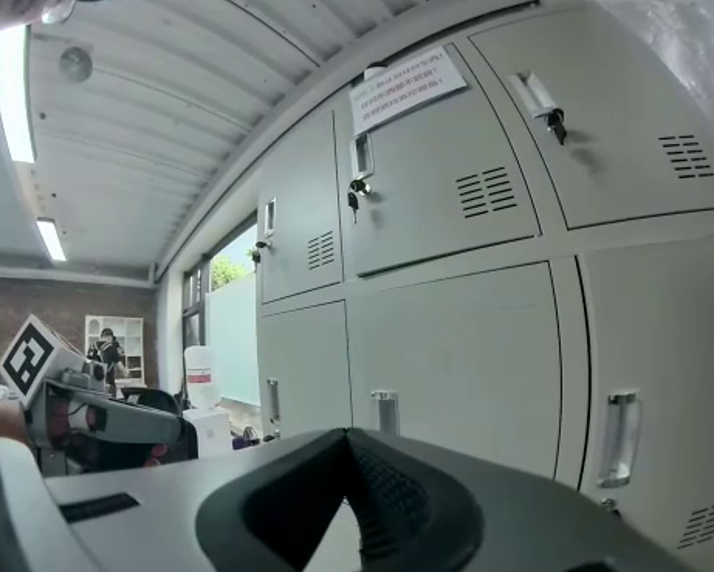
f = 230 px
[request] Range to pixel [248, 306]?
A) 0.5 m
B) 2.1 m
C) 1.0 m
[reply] B
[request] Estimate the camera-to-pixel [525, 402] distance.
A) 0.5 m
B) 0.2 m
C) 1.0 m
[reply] B
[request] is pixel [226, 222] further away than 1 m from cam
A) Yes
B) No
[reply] A
